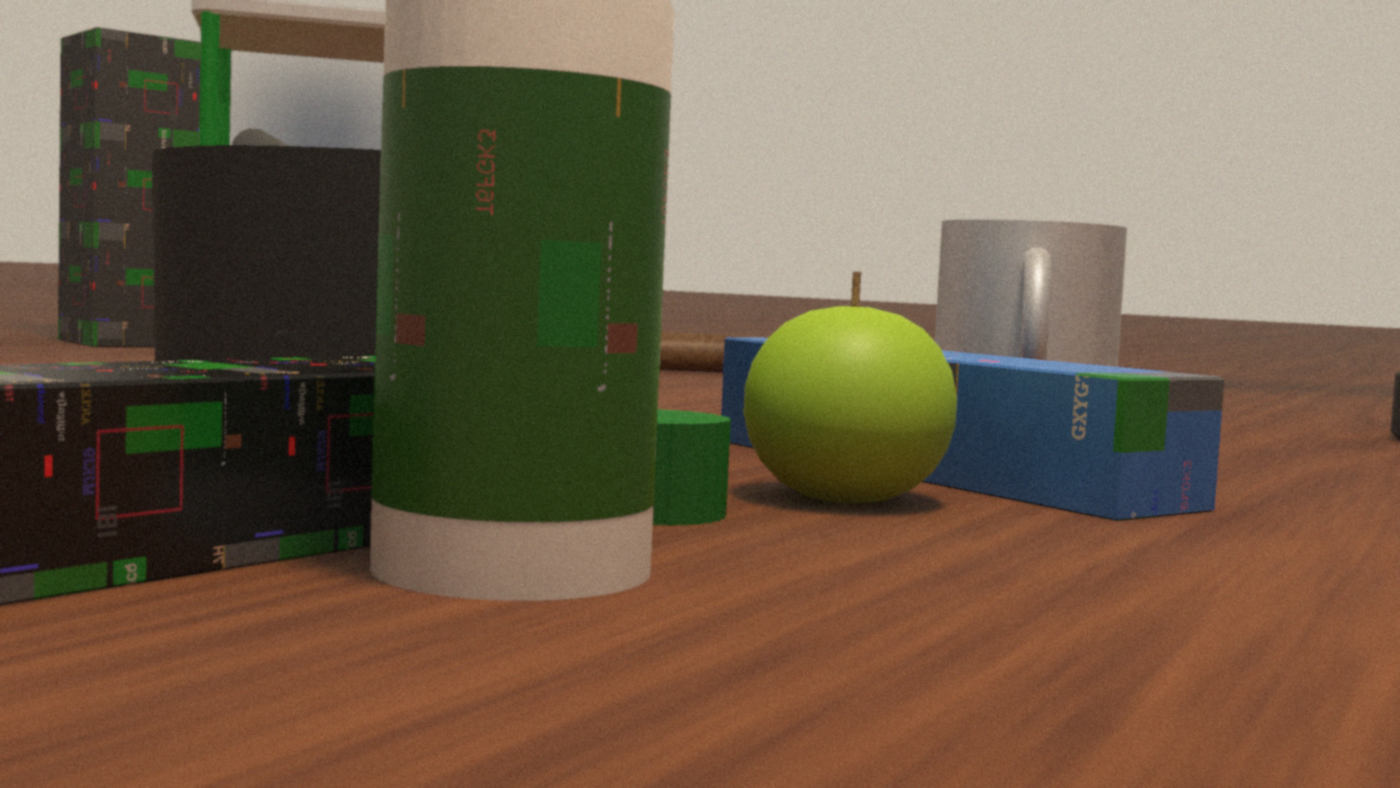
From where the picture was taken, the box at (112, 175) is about 91.7 centimetres away.
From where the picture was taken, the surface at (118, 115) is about 91.6 centimetres away.
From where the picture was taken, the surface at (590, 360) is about 27.4 centimetres away.
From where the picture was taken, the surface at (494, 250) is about 26.7 centimetres away.
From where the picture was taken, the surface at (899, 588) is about 30.0 centimetres away.
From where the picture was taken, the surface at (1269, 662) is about 25.2 centimetres away.
